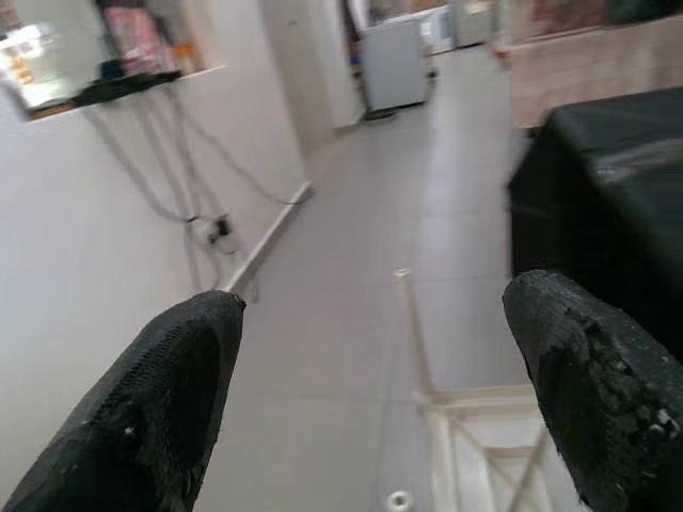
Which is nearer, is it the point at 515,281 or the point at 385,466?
the point at 515,281

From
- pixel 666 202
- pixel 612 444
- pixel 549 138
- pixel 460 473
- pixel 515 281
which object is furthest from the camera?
pixel 460 473

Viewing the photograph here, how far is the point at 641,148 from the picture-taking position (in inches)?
16.15

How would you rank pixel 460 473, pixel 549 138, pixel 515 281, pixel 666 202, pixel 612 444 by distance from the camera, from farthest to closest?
pixel 460 473 → pixel 549 138 → pixel 666 202 → pixel 515 281 → pixel 612 444

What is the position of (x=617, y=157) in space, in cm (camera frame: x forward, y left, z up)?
(41.0, -26.1, 8.9)

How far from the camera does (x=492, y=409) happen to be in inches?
40.76

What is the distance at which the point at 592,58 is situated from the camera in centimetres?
109.9

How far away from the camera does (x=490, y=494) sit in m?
0.869

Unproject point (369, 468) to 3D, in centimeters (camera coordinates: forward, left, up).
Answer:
(97.6, -6.4, -49.1)

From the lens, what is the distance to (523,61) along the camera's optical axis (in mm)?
1145

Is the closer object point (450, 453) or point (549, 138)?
point (549, 138)

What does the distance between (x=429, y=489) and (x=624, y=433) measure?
981 millimetres

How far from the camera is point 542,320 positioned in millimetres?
83

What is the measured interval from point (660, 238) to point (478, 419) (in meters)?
0.836

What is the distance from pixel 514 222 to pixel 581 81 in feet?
2.254

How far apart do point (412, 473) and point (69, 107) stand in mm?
1223

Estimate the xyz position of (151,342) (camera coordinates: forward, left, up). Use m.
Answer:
(0.072, 0.032, -0.015)

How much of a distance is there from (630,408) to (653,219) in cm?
31.7

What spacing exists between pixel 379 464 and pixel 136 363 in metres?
1.034

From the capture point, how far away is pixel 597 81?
1.124 meters

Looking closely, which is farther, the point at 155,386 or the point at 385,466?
the point at 385,466

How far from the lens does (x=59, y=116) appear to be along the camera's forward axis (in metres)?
1.054

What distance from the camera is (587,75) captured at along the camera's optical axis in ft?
3.681
